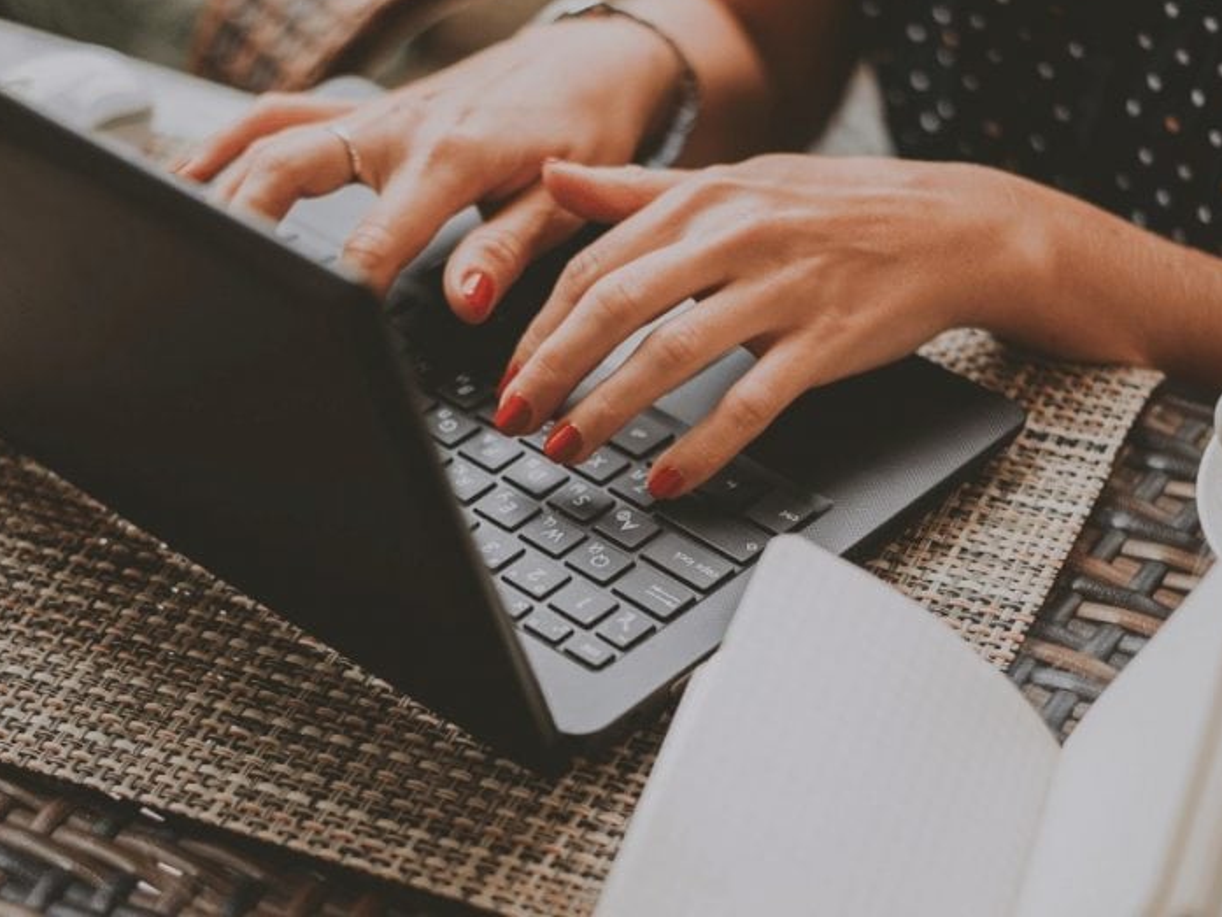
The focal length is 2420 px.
Operator: How far is the wristwatch from where the picture was taken (meters)?
Robot: 0.935 meters or so.
Operator: Distance, the wristwatch seen at column 679, row 55 to the laptop keyboard seen at column 602, row 528 (meters)?
Robot: 0.296 meters
